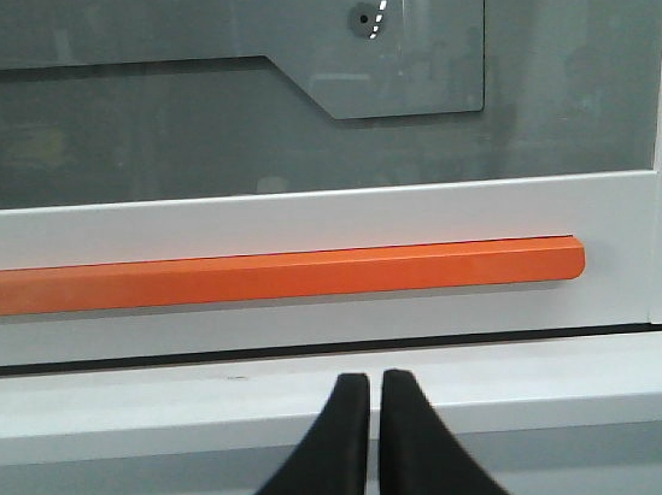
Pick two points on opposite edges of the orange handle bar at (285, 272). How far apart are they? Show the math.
True span: about 3.0 cm
Edges: (284, 252), (287, 298)
Span in pixels = sqrt((287 - 284)^2 + (298 - 252)^2) = 46 px
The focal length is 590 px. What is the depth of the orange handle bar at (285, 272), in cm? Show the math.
Distance = focal length * true span / span in pixels = 590 * 3.0 / 46 = 38.5 cm
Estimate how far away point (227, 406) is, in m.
0.351
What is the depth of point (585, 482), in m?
0.359
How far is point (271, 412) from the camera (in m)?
0.346
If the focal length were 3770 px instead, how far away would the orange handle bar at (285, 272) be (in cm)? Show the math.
Distance = focal length * true span / span in pixels = 3770 * 3.0 / 46 = 245.9 cm
